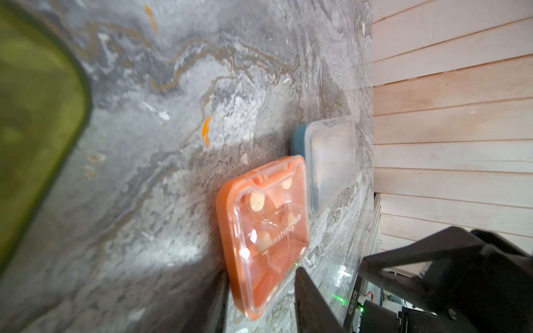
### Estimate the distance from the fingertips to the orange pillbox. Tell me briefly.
Approximately 3.6 cm.

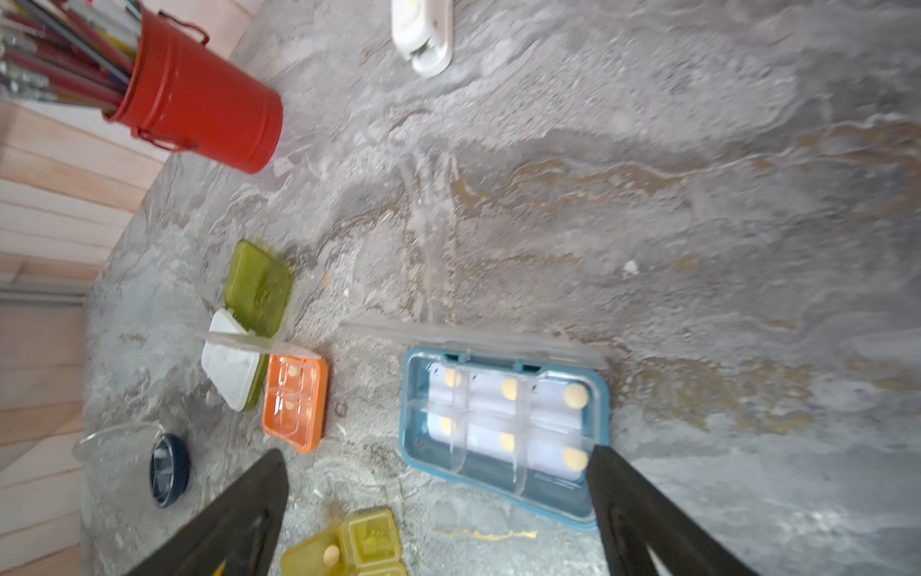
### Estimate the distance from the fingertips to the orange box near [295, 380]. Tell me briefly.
Approximately 21.8 cm.

